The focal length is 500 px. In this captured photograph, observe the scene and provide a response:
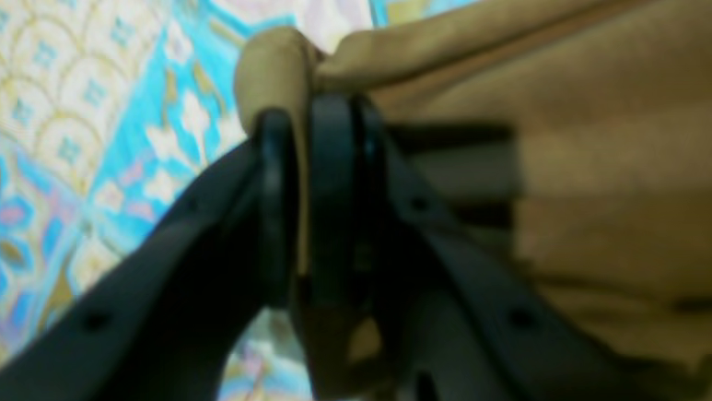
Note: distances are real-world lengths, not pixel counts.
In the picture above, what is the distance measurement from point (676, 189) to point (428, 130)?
2.59 inches

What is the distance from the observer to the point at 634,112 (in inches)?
5.26

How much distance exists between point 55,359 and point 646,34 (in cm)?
14.1

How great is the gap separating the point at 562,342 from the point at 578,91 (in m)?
0.089

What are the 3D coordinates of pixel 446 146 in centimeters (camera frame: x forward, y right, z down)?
(14.6, 2.6, -1.6)

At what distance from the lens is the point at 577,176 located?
141mm

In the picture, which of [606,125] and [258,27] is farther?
[258,27]

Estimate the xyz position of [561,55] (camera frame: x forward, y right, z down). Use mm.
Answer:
(132, 54, -38)

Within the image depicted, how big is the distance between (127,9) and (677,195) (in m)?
0.196

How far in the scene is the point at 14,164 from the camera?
0.705ft

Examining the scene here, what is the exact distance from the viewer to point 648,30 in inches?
4.97

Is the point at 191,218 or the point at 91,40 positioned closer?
the point at 191,218

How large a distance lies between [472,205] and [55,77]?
0.177 metres

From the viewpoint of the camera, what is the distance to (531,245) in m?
0.150

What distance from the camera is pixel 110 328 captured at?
0.061 m

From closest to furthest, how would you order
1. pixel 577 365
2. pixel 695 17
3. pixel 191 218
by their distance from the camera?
pixel 577 365, pixel 191 218, pixel 695 17

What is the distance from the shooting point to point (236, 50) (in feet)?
0.593

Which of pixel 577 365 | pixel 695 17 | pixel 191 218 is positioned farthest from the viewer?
pixel 695 17

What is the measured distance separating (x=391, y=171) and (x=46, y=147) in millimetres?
183

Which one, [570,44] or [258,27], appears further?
[258,27]

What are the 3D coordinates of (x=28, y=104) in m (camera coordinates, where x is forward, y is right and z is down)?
(0.206, -0.144, -0.042)

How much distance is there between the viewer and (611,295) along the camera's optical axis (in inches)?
5.94

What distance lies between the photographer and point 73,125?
0.669ft
